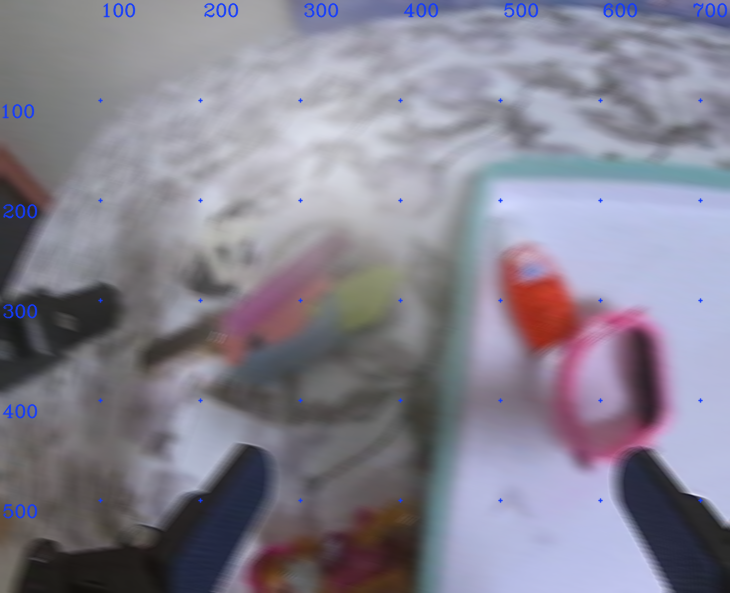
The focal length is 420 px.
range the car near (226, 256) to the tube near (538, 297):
6.6 inches
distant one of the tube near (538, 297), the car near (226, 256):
the car
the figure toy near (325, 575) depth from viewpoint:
5.6 inches
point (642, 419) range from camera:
5.5 inches
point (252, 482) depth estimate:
3.8 inches
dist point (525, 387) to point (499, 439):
1.0 inches
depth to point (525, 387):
6.6 inches
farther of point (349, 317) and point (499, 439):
point (349, 317)
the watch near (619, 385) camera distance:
5.9 inches
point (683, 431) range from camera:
5.1 inches
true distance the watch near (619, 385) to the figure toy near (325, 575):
5.8 inches
